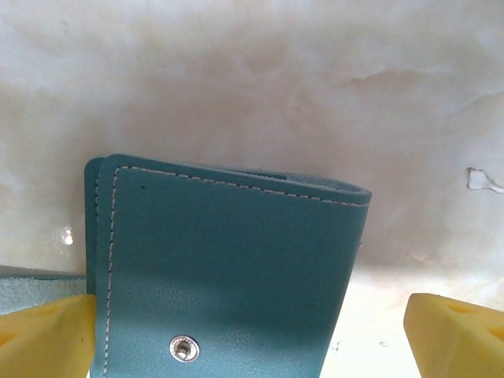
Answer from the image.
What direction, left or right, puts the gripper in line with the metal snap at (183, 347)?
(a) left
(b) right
(a) left

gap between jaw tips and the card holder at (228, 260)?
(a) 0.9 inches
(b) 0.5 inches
(a) 0.9 inches

